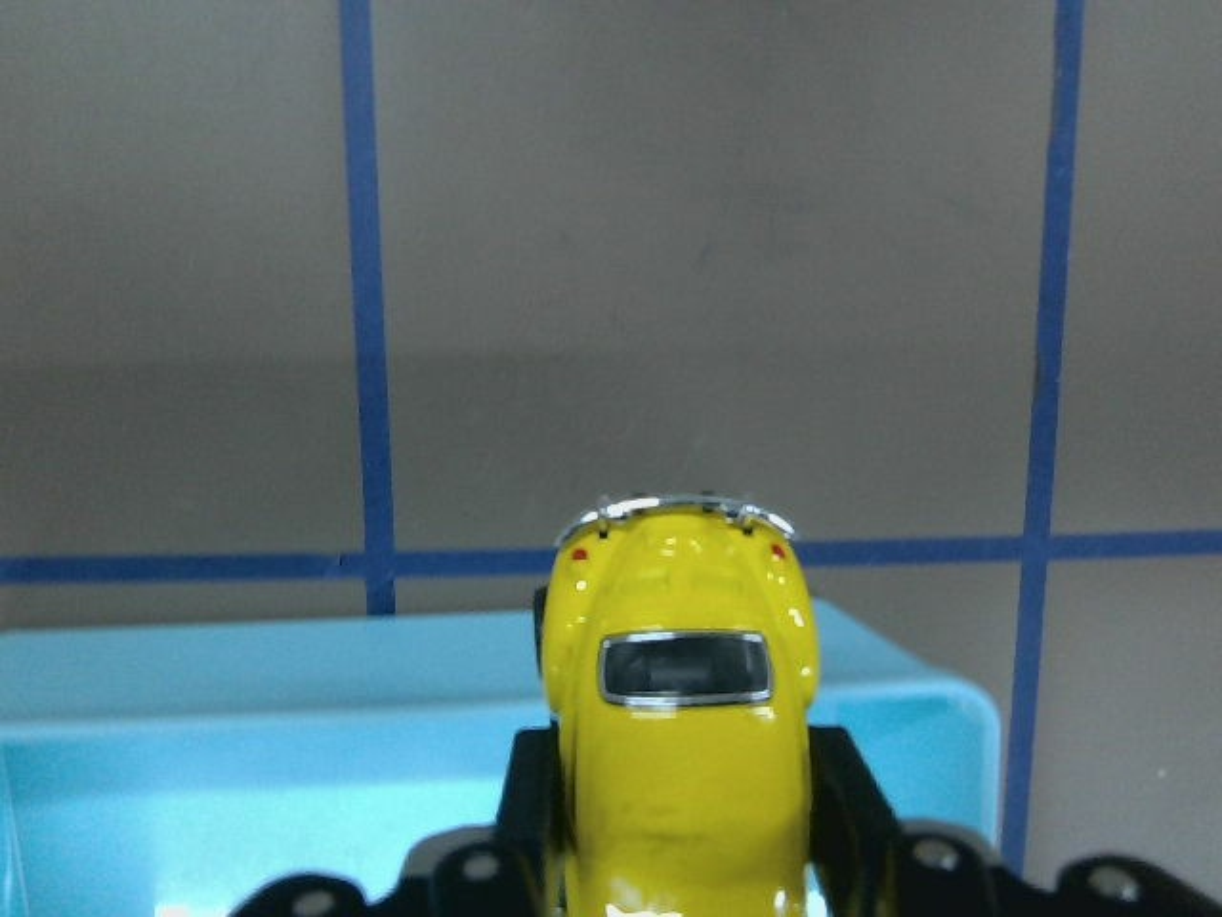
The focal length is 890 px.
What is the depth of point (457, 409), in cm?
30.7
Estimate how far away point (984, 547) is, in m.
0.33
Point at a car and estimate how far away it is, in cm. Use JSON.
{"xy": [676, 635], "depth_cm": 13.4}
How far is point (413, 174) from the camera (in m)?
0.29
